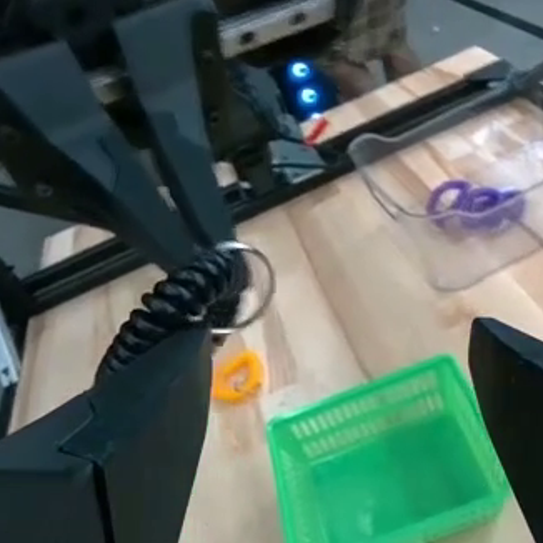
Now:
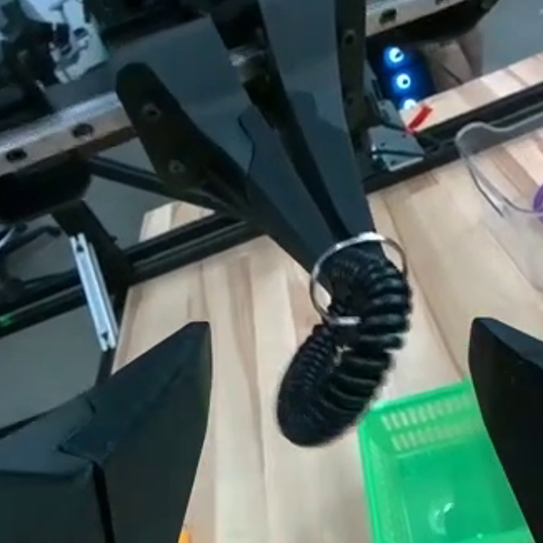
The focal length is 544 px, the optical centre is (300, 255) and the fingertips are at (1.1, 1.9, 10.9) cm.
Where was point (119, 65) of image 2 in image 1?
out of view
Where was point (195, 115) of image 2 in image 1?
[55, 137]
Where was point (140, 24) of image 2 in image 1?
out of view
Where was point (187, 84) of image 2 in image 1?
[44, 106]
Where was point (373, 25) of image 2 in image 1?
[233, 47]
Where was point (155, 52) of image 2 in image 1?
[7, 75]
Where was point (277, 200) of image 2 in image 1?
[142, 217]
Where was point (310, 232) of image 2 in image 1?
[174, 244]
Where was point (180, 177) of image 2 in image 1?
[50, 199]
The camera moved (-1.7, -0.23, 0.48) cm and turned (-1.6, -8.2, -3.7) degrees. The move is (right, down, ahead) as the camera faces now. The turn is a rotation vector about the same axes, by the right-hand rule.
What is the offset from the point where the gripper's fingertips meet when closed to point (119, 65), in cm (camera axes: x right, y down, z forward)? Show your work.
Match in image 1: out of view, so can't triangulate
Depth: about 13.5 cm
Right of the camera = (x - centre x) * depth / focal length = (119 - 300) * 13.5 / 544 = -4.5 cm
Down from the camera = (y - centre y) * depth / focal length = (65 - 255) * 13.5 / 544 = -4.7 cm
Offset = (right, down, depth) - fingertips = (-4.5, -4.7, 13.5) - (1.1, 1.9, 10.9) = (-5.6, -6.6, 2.6) cm
Between the fingers? no
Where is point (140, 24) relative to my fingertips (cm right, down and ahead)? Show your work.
Match in image 1: out of view, so can't triangulate
Depth: about 15.0 cm
Right of the camera = (x - centre x) * depth / focal length = (140 - 300) * 15.0 / 544 = -4.4 cm
Down from the camera = (y - centre y) * depth / focal length = (24 - 255) * 15.0 / 544 = -6.4 cm
Offset = (right, down, depth) - fingertips = (-4.4, -6.4, 15.0) - (1.1, 1.9, 10.9) = (-5.5, -8.3, 4.1) cm
Between the fingers? no
